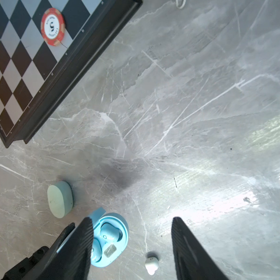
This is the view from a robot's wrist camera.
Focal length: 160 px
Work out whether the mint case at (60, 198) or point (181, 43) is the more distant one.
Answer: mint case at (60, 198)
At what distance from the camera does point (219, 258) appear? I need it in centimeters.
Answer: 21.1
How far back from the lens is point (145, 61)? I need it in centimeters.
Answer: 19.8
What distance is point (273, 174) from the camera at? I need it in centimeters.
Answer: 17.4
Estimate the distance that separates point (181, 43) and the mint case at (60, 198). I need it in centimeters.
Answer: 28.6
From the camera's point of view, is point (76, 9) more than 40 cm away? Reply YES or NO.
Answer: NO
